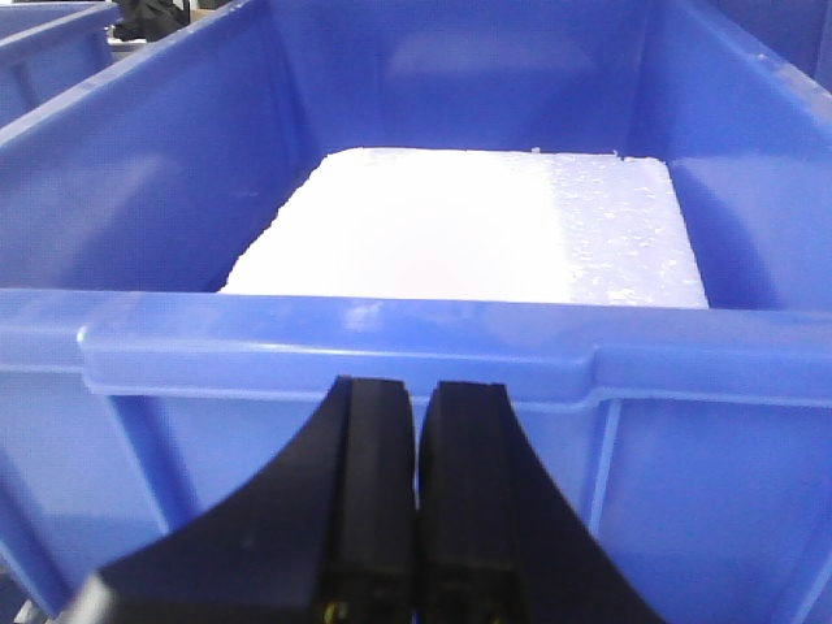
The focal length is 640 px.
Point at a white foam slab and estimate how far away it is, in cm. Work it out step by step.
Location: (553, 221)
Edge pixels: (274, 219), (685, 232)
Apparent size = √((685 − 274)² + (232 − 219)²) = 411 px
Real size ≈ 24.2 cm
Distance from the camera = focal length × real size / apparent size = 640 × 24.2 / 411 = 37.7 cm
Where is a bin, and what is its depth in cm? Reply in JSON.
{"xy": [680, 423], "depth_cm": 16.1}
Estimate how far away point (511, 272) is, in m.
0.33
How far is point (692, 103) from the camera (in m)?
0.40
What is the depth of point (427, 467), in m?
0.09
